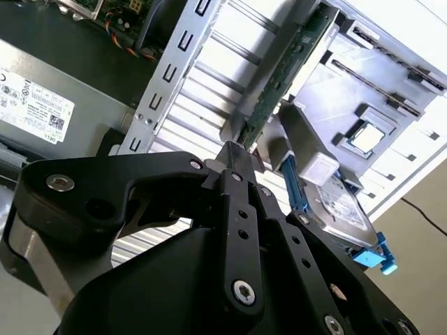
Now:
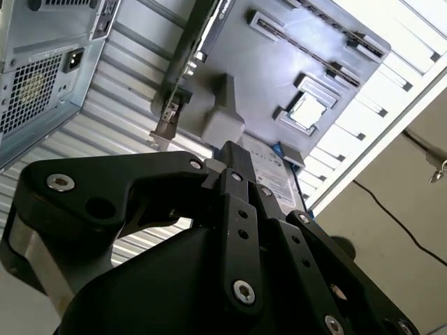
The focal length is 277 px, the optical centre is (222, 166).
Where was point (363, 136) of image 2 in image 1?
[414, 157]
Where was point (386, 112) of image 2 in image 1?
[438, 136]
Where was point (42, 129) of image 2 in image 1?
hidden
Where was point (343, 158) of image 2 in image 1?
[394, 177]
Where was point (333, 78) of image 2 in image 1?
[395, 109]
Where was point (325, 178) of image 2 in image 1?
[374, 196]
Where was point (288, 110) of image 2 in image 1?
[348, 137]
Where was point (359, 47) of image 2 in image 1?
[423, 82]
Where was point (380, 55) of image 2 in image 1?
[442, 89]
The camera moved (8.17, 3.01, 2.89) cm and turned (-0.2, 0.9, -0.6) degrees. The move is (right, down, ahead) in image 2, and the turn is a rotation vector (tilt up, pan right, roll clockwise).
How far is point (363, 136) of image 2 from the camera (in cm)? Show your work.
Match in image 1: (414, 157)
Lens distortion: small
Corrected for the turn = (414, 157) rotated by (0.2, -0.9, 0.6) degrees = (408, 158)
Shift in x = 408 − 363 = 45 px
Pixels from centre = 408 − 222 = 186 px
Depth = (focal length × move right − pixels from centre × move ahead) / shift = (277 × 8.17 − 186 × 2.89) / 45 = (2263.09 − 537.54) / 45 = 1725.55 / 45 = 38.3 cm
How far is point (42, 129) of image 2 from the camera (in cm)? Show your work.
Match in image 1: hidden, so can't triangulate
Depth ≈ 27.8 cm
